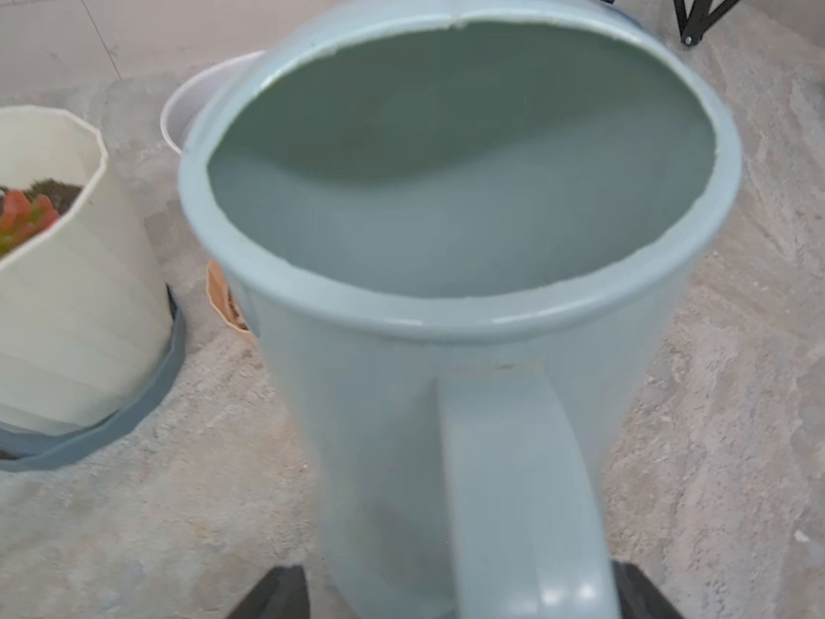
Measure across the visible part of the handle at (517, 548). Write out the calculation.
Actual size ~ 1.7 cm
Edges: (452, 554), (604, 542)
Size in pixels = sqrt((604 - 452)**2 + (554 - 542)**2) = 152 px
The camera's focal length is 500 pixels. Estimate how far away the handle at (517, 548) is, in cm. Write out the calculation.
Distance = focal length * actual size / size in pixels = 500 * 1.7 / 152 = 5.6 cm
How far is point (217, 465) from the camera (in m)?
0.26
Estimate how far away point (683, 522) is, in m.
0.24
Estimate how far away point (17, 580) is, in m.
0.23
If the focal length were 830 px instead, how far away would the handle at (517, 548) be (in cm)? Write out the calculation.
Distance = focal length * actual size / size in pixels = 830 * 1.7 / 152 = 9.3 cm
